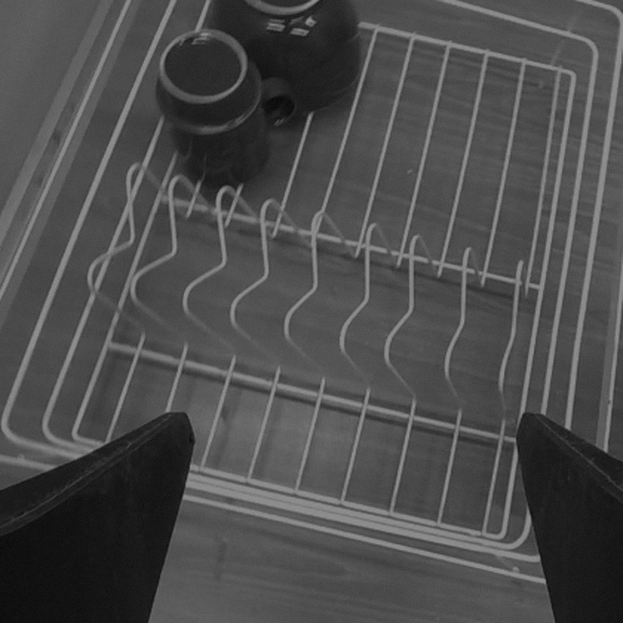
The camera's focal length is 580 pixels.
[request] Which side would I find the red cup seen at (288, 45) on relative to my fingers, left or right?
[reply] Left.
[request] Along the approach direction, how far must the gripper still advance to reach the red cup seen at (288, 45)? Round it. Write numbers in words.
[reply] Thirteen inches.
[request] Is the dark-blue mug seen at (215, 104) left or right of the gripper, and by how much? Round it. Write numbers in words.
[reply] Three inches to the left.
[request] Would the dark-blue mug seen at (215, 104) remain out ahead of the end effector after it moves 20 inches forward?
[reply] No.
